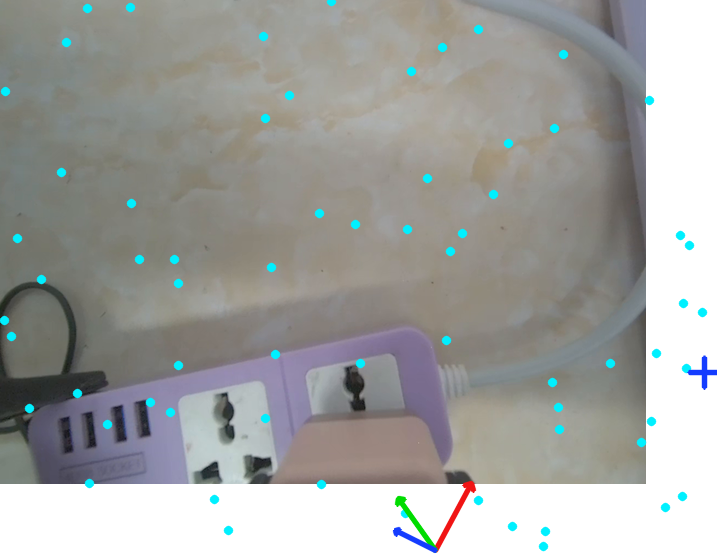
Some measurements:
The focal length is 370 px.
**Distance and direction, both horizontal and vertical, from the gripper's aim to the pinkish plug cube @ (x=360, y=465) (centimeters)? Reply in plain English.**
The offset is 0.0 cm left and 1.7 cm up.

